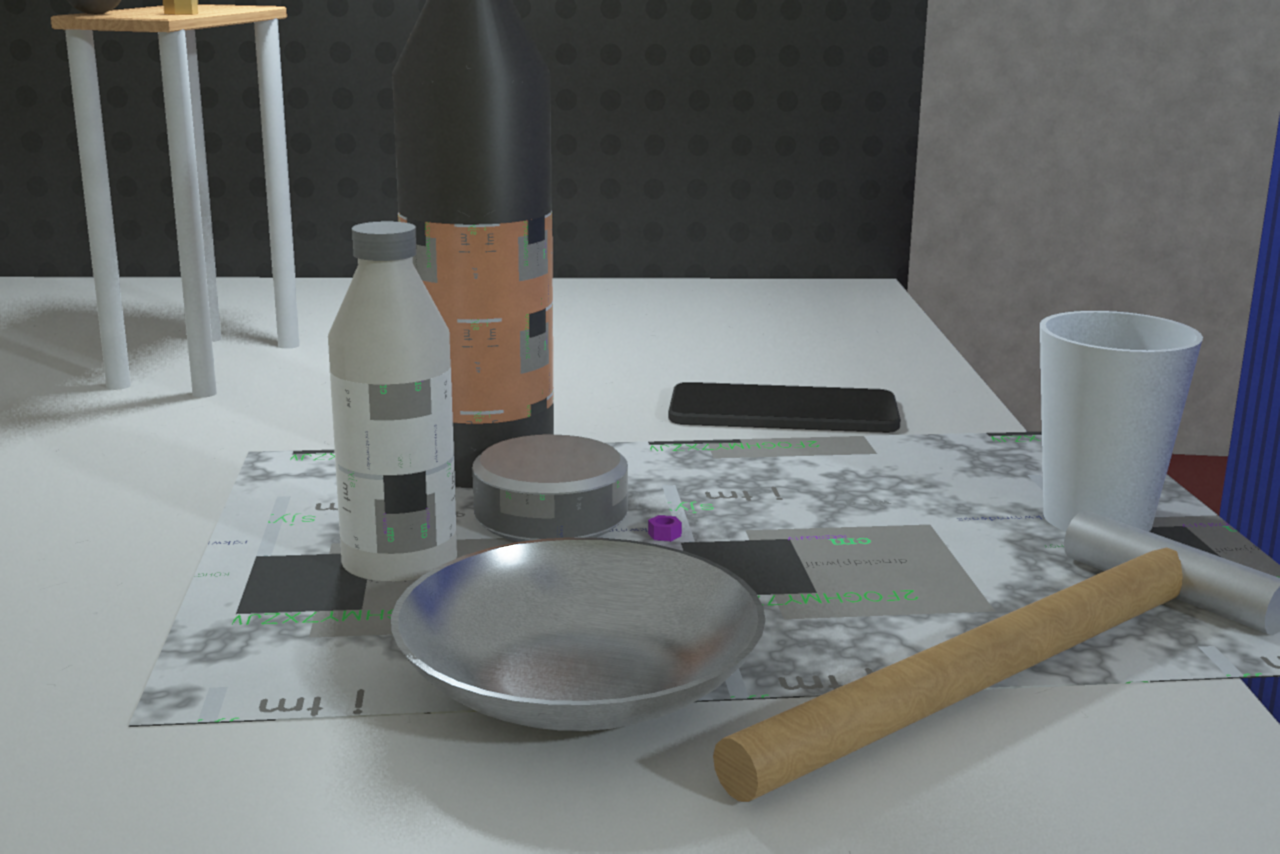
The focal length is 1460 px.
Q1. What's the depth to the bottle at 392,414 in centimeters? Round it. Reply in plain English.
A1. 70 cm, roughly.

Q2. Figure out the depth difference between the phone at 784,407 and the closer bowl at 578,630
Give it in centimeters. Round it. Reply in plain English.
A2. Estimated 30 cm.

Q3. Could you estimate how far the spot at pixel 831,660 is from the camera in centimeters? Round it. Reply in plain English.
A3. 65 cm, roughly.

